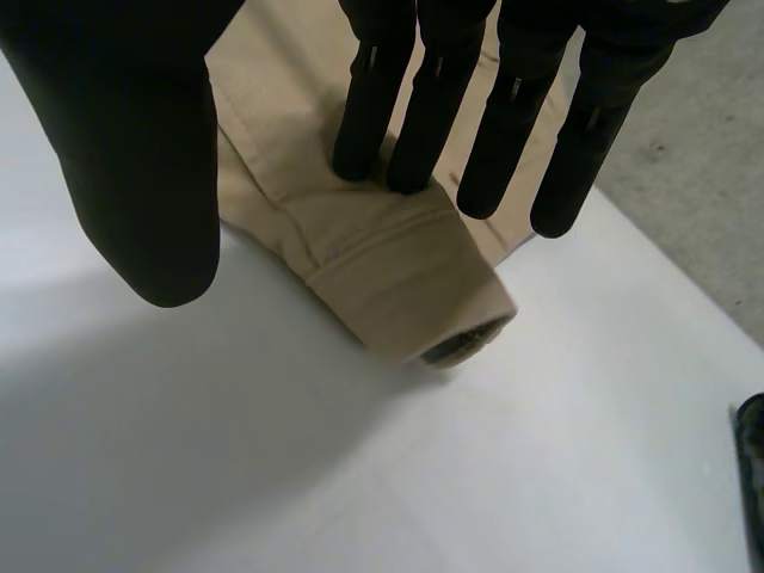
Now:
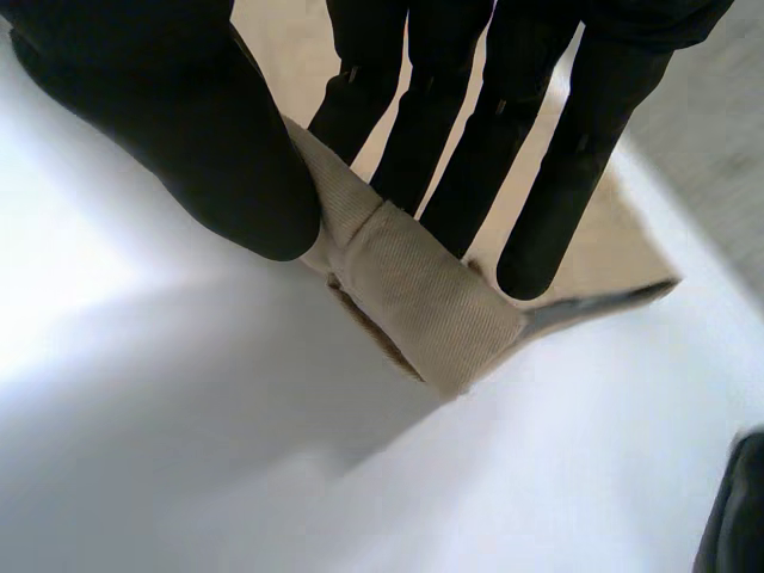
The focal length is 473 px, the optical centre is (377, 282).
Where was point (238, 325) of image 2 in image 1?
[147, 329]
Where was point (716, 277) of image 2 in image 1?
[658, 260]
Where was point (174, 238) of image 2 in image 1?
[37, 215]
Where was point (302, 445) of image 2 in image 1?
[266, 495]
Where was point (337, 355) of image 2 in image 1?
[298, 360]
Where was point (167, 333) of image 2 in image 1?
[27, 349]
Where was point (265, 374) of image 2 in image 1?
[196, 396]
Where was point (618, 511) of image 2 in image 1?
[660, 514]
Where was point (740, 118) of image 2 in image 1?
[649, 108]
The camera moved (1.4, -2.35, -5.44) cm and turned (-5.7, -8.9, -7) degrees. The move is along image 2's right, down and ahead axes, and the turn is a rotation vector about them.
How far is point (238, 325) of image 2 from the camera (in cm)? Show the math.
Same point in image 1: (147, 329)
Lens distortion: small
With the camera's turn undone = (147, 329) rotated by (5.7, 8.9, 7) degrees = (231, 258)
Shift in y = 258 − 325 = -67 px
Pixels from centre = 258 − 282 = -24 px
Depth = (focal length × move down − pixels from centre × move ahead) / shift = (473 × (-2.35) − (-24) × (-5.44)) / (-67) = (-1111.55 − 130.56) / (-67) = -1242.11 / (-67) = 18.5 cm
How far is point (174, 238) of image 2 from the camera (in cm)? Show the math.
Same point in image 1: (37, 215)
Lens distortion: small
With the camera's turn undone = (37, 215) rotated by (5.7, 8.9, 7) degrees = (144, 140)
Shift in y = 140 − 238 = -98 px
Pixels from centre = 140 − 282 = -142 px
Depth = (focal length × move down − pixels from centre × move ahead) / shift = (473 × (-2.35) − (-142) × (-5.44)) / (-98) = (-1111.55 − 772.48) / (-98) = -1884.03 / (-98) = 19.2 cm
